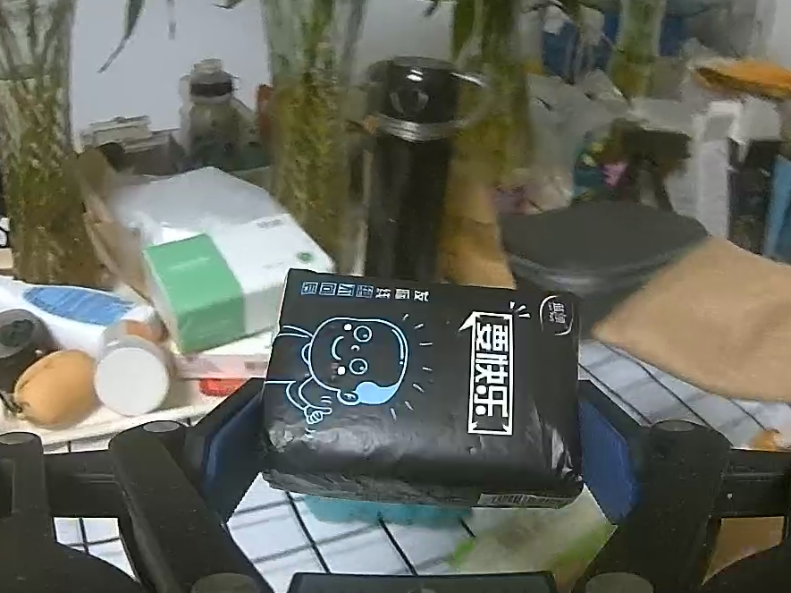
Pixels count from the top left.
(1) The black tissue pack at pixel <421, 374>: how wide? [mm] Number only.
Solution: 68
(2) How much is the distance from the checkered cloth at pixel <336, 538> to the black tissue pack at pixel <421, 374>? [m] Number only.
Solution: 0.292
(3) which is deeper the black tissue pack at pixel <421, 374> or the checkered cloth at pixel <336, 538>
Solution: checkered cloth
